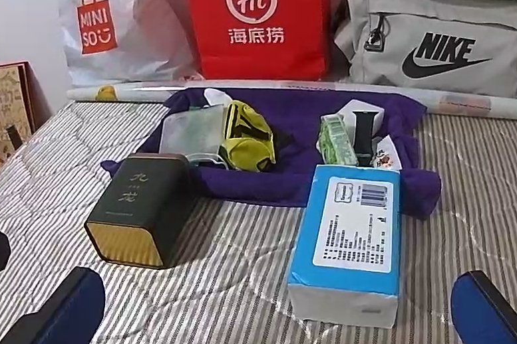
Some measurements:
The blue-and-white pack width? Roughly is fine. Answer: about 88 mm
Please report the distance between the lens and the blue-and-white pack. Roughly is fine. Answer: about 328 mm
